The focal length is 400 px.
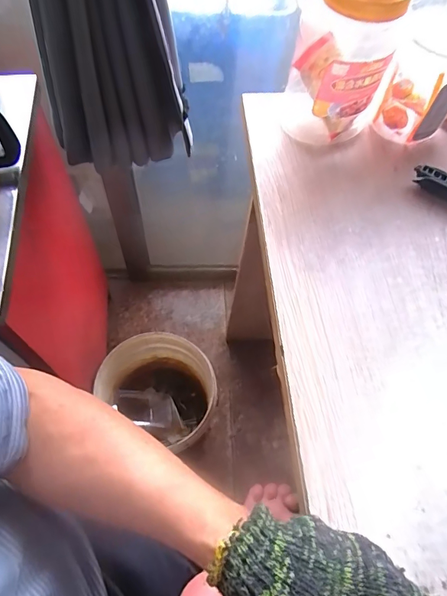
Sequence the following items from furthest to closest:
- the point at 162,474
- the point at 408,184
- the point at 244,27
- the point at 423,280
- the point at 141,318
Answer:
the point at 141,318 → the point at 244,27 → the point at 408,184 → the point at 423,280 → the point at 162,474

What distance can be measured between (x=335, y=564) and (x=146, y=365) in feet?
2.871

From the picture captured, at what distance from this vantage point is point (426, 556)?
30.8 cm

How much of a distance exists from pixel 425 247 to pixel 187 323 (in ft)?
2.810

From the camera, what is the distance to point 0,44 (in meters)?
0.698

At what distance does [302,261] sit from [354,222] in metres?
0.082

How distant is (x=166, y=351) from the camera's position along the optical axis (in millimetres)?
994

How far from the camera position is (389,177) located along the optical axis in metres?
0.482

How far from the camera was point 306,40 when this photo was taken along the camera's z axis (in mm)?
438

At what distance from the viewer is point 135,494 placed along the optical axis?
281 mm

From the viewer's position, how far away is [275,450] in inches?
40.94

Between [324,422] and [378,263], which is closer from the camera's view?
[324,422]

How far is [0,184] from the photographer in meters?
0.529

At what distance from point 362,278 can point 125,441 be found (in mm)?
274

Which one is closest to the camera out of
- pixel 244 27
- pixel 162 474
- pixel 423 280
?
pixel 162 474

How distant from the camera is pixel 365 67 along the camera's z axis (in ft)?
1.345

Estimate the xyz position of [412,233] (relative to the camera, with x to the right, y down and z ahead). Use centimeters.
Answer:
(20.4, -7.0, 44.6)

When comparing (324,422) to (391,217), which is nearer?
(324,422)

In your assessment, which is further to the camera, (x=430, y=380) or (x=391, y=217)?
(x=391, y=217)

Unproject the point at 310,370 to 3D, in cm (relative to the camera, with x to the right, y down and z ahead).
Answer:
(7.7, 6.5, 36.7)

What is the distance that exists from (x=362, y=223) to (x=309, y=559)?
1.085ft

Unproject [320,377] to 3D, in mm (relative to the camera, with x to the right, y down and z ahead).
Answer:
(86, 71, 366)

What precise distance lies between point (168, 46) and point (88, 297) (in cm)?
86.1
